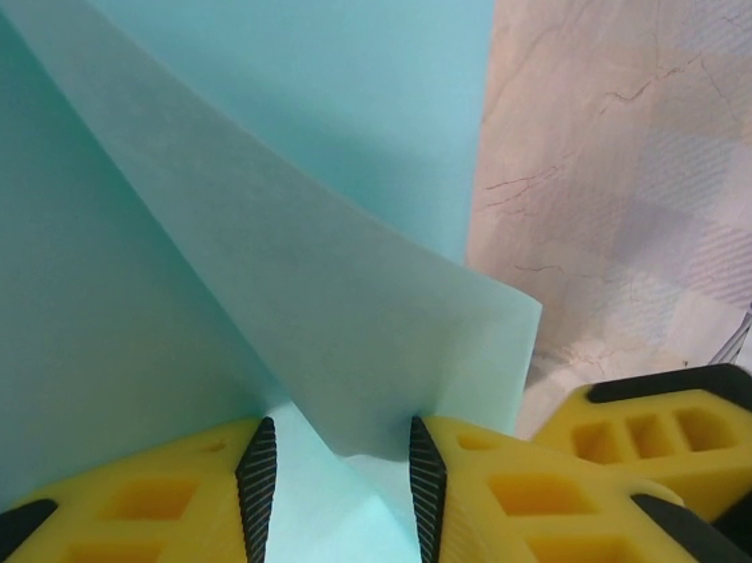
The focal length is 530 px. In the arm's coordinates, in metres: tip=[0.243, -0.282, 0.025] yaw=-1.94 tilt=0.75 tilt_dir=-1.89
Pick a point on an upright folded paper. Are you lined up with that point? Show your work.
Upright folded paper: pixel (250, 123)
Going straight down, the gripper lands at: (337, 440)
Offset right in the image ~ -0.008 m
Offset up in the image ~ 0.057 m
Image right, in the arm's axes = (cos(yaw), sin(yaw)) = (cos(-1.94), sin(-1.94)) = (-0.361, -0.933)
Image up, in the arm's axes = (-sin(yaw), cos(yaw)) = (0.933, -0.361)
Move = offset right * image right + offset up * image up = -0.008 * (-0.361, -0.933) + 0.057 * (0.933, -0.361) = (0.056, -0.013) m
New position = tip + move = (0.243, -0.282) + (0.056, -0.013) = (0.299, -0.295) m
Length of the move = sqrt(0.056**2 + (-0.013)**2) = 0.057 m
Lined up (within 0.02 m)? 0.057 >= 0.02, so no
